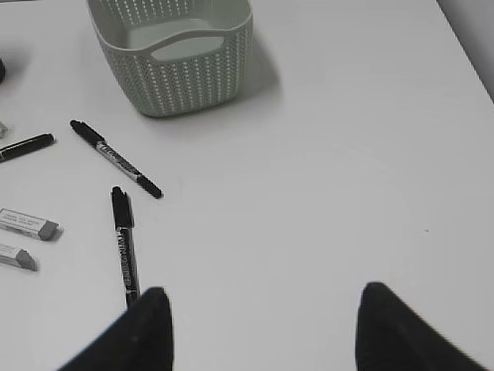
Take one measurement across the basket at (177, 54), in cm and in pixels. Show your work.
Physical size ≈ 13.5 cm
Edges: (106, 58), (248, 58)
Apparent size = 248 − 106 = 142 px
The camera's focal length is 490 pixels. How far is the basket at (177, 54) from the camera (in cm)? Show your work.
Distance = focal length × physical size ÷ apparent size = 490 × 13.5 ÷ 142 = 46.6 cm
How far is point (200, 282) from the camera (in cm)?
39.4
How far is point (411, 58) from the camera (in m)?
0.56
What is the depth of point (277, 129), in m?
0.50
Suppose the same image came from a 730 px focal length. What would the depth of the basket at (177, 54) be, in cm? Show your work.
Distance = focal length × physical size ÷ apparent size = 730 × 13.5 ÷ 142 = 69.4 cm
